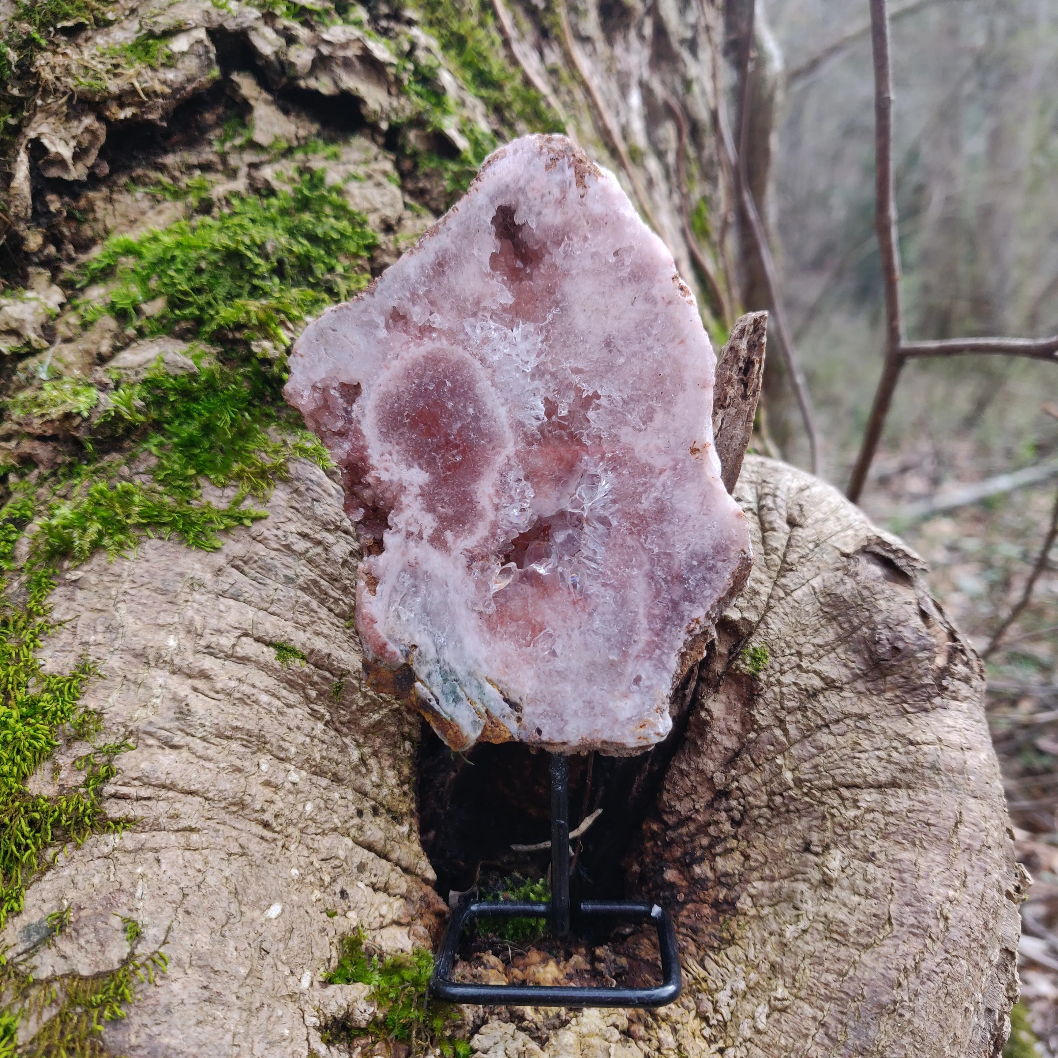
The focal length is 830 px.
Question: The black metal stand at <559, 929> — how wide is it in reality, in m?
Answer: Best guess: 0.06 meters.

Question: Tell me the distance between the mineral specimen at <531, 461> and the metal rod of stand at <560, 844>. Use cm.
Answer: approx 10 centimeters

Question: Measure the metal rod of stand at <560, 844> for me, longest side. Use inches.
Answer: around 2 inches

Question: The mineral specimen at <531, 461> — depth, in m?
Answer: Somewhere near 0.20 meters.

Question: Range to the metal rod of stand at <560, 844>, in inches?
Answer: Somewhere near 8 inches.

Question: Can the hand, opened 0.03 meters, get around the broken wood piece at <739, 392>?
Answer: Yes

